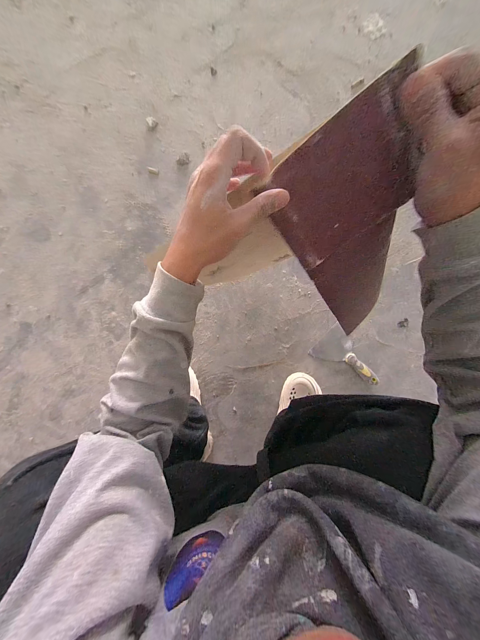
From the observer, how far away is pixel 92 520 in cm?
17.0

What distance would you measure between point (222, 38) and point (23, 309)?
966 mm

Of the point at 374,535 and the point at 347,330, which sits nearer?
the point at 374,535

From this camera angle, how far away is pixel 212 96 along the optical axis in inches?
24.57

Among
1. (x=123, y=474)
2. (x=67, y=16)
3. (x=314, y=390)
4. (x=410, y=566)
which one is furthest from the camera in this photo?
(x=67, y=16)

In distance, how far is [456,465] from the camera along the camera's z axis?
20.3 centimetres

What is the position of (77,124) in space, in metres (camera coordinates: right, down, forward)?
(-0.469, -0.563, 0.621)

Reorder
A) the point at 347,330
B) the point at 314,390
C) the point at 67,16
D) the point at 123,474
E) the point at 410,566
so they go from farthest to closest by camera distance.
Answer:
the point at 67,16 → the point at 314,390 → the point at 347,330 → the point at 123,474 → the point at 410,566

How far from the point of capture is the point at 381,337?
62.3cm

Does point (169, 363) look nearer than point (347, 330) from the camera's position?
Yes

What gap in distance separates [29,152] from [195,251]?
821 mm

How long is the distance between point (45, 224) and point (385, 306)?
1.002 meters

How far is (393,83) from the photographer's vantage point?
157 mm

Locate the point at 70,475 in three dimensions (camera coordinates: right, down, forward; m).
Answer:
(-0.161, 0.147, 0.205)

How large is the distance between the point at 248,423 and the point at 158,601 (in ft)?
1.520

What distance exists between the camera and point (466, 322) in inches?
8.45

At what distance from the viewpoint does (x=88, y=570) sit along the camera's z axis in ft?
0.486

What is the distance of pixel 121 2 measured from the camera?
62.8 centimetres

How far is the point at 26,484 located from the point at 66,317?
522 millimetres

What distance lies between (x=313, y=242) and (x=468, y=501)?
27.3cm

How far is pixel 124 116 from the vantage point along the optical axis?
0.630 metres

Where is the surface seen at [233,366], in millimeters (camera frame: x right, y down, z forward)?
(-18, 134, 623)

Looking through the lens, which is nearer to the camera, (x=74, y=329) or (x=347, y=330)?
(x=347, y=330)
